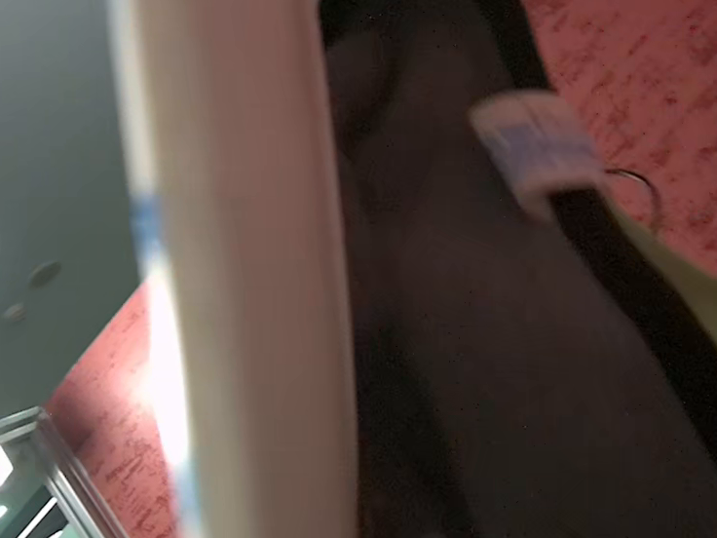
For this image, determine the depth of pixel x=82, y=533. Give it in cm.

Approx. 89.3 cm.

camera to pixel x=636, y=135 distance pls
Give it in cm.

Approx. 68.9 cm.

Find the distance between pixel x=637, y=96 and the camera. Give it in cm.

Approx. 68.5 cm.

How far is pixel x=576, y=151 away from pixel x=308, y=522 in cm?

Approx. 9.4 cm.

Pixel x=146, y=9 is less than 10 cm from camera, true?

Yes.

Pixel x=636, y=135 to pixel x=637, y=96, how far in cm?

Approx. 3.8 cm.

